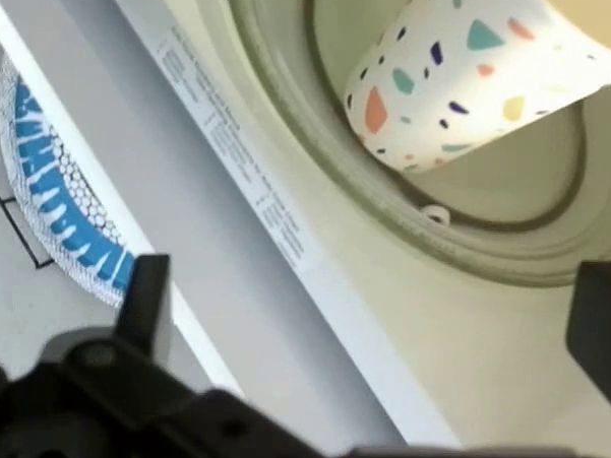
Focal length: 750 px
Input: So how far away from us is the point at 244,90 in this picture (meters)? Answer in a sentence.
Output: The distance from the camera to the point at 244,90 is 0.321 meters.
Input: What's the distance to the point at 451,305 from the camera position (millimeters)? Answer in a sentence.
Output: The distance between the lens and the point at 451,305 is 343 millimeters.
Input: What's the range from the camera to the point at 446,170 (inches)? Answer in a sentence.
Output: The point at 446,170 sits 14.6 inches from the camera.
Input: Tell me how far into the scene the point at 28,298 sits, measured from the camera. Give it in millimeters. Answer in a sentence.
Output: The point at 28,298 lies at roughly 804 millimeters from the camera.
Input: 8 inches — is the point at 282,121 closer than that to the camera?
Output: No
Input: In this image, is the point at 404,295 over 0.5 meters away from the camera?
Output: No
